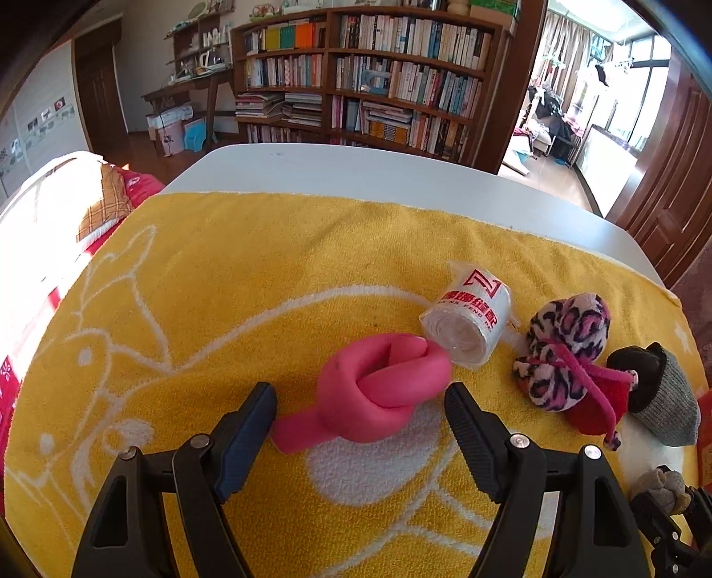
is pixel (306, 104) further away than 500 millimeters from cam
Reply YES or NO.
YES
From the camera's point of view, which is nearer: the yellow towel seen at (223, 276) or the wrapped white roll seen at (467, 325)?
the wrapped white roll
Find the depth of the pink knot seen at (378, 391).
96 millimeters
